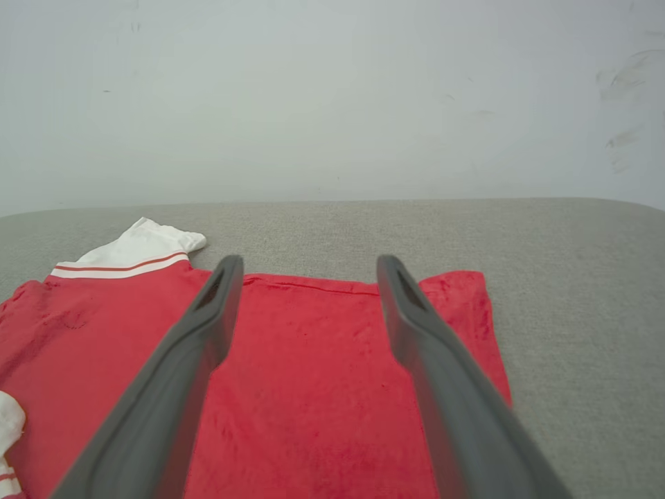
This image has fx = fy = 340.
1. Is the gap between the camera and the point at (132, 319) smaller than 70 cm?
Yes.
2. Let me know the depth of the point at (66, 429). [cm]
Approximately 21.6 cm.
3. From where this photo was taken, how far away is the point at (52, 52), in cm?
Approximately 55.0 cm.
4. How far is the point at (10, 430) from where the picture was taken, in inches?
Approximately 8.1 in.
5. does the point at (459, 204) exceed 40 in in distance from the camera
No.
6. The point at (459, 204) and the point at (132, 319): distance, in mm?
Approximately 393 mm.
